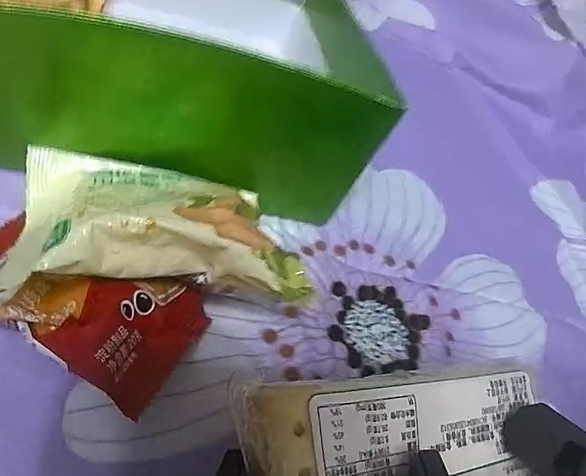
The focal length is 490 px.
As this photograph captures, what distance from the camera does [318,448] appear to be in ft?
0.343

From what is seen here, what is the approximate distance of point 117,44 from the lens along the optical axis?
14.7 centimetres

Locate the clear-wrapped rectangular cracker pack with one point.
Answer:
(387,470)

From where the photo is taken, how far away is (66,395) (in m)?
0.126

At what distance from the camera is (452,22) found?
528 mm

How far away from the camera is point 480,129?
0.422m

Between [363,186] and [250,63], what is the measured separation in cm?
12.5

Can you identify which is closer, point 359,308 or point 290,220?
point 359,308

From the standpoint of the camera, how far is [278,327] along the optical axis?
0.176m

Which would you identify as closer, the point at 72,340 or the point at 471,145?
the point at 72,340

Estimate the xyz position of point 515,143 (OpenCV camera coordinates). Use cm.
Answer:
(21.5, -10.1, 44.4)

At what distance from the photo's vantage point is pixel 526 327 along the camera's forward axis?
24.9 centimetres

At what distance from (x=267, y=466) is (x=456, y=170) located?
29.1 centimetres

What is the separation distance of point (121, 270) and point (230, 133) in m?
0.077

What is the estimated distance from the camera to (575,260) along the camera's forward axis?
348mm

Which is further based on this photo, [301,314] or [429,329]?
[429,329]

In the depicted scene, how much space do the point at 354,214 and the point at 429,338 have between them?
0.241 feet

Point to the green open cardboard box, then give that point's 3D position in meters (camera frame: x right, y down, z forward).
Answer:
(149, 113), at (-0.052, -0.047, 0.170)

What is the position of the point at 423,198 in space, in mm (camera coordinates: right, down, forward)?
(79, -26, 293)
